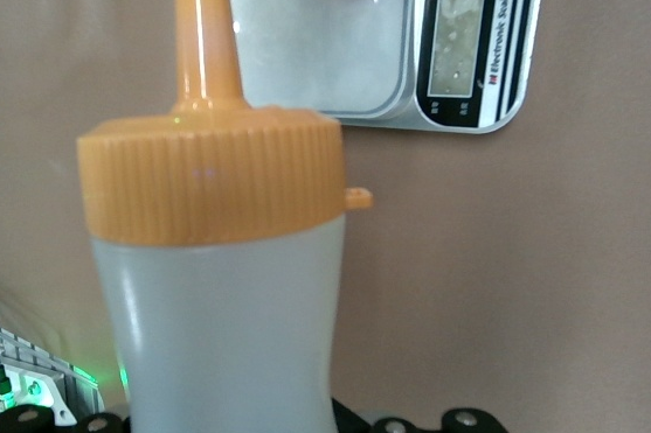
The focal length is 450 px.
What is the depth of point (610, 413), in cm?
23.7
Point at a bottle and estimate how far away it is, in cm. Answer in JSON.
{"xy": [216, 198], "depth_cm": 7.0}
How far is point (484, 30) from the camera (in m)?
0.214
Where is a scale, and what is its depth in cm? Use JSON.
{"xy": [421, 46], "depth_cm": 22.9}
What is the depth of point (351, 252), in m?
0.297
